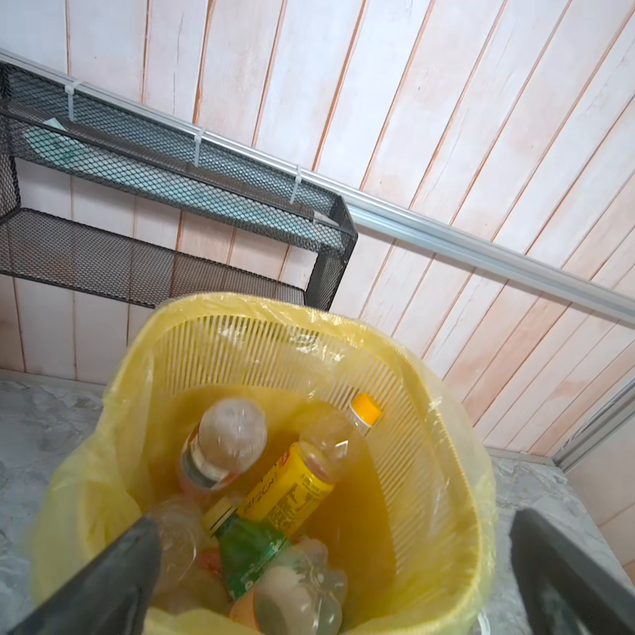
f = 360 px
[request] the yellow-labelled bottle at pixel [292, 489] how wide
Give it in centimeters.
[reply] Close to 6 centimeters.
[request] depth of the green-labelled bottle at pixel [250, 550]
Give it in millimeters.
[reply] Estimated at 328 millimeters.
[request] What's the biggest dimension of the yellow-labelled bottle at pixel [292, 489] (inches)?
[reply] My estimate is 6 inches.
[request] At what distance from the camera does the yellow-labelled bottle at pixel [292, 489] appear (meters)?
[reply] 0.35 meters.
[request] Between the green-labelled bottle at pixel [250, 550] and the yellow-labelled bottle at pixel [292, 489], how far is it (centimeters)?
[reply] My estimate is 6 centimeters.
